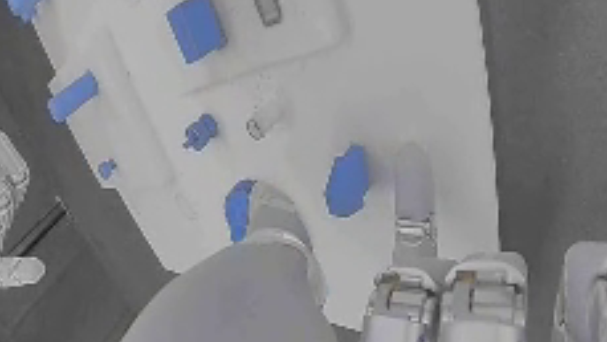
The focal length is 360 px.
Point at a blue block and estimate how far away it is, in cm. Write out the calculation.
Location: (194, 22)
Opposite edges: (186, 0), (208, 54)
Apparent size = sqrt((208 - 186)^2 + (54 - 0)^2) = 58 px
True size ≈ 2.2 cm
Depth = focal length * true size / apparent size = 360 * 2.2 / 58 = 13.7 cm
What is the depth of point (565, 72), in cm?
10.4
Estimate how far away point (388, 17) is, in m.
0.12
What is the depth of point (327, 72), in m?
0.15
